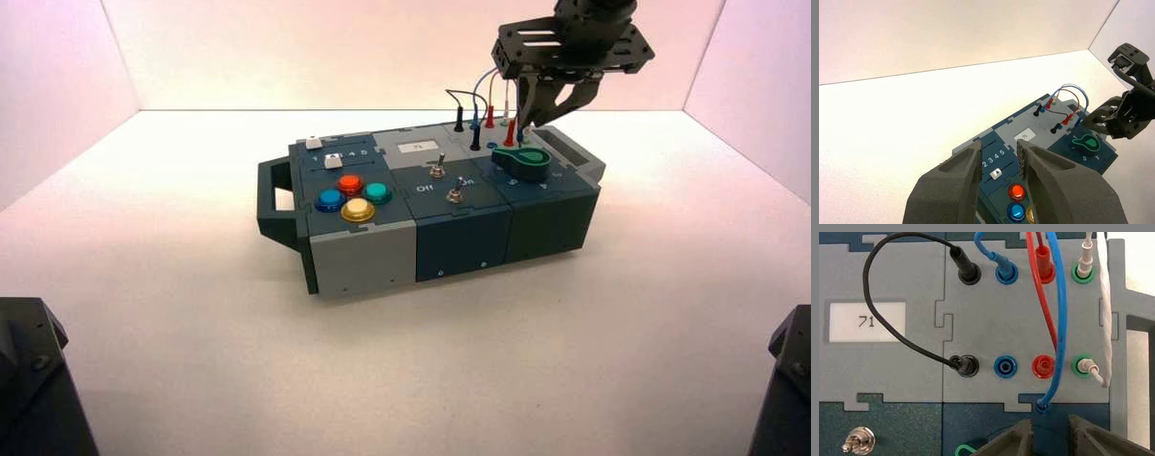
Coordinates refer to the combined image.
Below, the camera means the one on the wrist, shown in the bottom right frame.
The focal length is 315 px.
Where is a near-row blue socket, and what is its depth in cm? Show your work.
Position in the image: (1005, 366)
Edge pixels: (993, 367), (1016, 367)
Apparent size = 1016 - 993 = 23 px
Physical size ~ 1.4 cm
Depth = focal length * physical size / apparent size = 315 * 1.4 / 23 = 19.2 cm
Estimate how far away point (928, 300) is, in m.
0.193
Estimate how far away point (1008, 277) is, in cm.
18.8
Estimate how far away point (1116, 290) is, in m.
0.189
